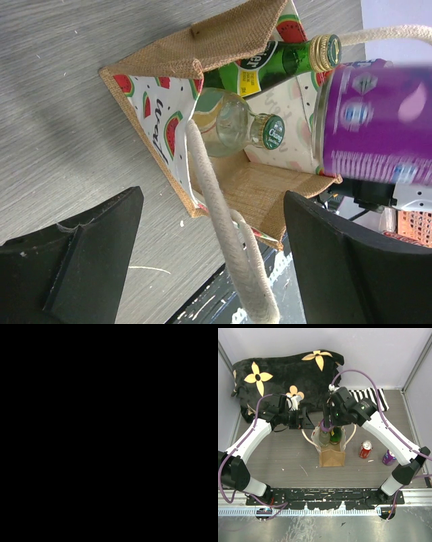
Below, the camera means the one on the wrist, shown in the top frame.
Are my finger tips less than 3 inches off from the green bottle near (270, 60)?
no
